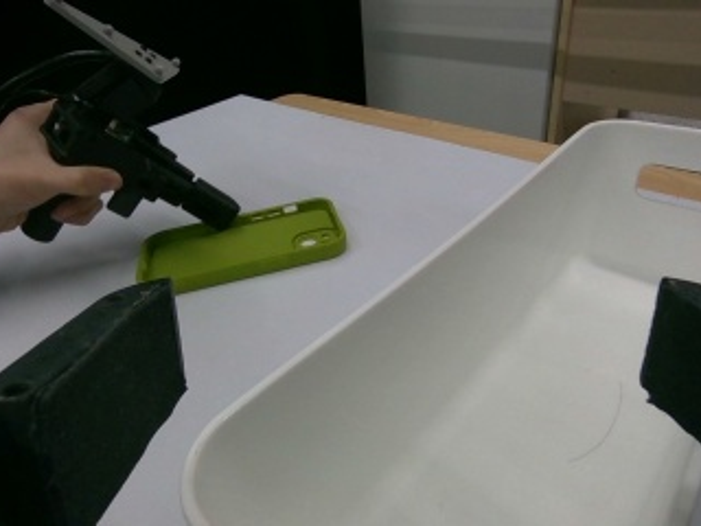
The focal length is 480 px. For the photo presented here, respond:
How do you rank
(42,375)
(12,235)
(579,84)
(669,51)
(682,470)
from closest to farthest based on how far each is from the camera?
(42,375) → (682,470) → (12,235) → (669,51) → (579,84)

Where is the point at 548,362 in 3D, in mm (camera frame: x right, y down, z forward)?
(103, 52, 242)

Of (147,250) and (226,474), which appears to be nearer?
(226,474)

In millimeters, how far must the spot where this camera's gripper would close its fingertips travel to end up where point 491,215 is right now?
99

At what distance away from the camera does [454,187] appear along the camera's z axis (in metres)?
0.415

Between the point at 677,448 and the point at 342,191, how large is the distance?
31.4cm

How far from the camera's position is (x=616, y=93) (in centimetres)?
131.6

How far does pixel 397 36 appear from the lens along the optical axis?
1.615 metres

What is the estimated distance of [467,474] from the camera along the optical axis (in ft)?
0.654

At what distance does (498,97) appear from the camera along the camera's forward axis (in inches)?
58.74

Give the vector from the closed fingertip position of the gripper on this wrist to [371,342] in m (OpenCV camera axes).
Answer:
(-0.006, 0.021, 0.050)

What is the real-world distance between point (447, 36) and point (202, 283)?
4.727 ft

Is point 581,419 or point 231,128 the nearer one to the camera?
point 581,419

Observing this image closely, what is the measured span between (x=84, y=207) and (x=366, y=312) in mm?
284

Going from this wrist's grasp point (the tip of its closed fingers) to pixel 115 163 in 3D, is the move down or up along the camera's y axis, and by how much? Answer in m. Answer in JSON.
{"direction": "up", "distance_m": 0.074}

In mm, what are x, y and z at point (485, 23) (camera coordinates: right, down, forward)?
(404, -717, 1401)

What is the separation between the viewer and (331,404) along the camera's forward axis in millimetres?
157

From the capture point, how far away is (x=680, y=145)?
9.37 inches

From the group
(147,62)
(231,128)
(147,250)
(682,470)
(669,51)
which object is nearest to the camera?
(682,470)

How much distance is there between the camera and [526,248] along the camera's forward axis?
0.780 feet

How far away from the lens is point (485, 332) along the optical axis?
233 mm

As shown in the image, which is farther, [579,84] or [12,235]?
[579,84]

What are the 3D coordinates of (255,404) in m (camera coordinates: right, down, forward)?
(-0.026, 0.039, 0.131)

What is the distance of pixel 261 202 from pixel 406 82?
141.3 centimetres

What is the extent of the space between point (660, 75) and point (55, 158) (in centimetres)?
142.4

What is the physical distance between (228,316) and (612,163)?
24.8 centimetres

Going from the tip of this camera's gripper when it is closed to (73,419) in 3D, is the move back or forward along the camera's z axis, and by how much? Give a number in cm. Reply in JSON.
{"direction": "back", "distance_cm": 5.0}
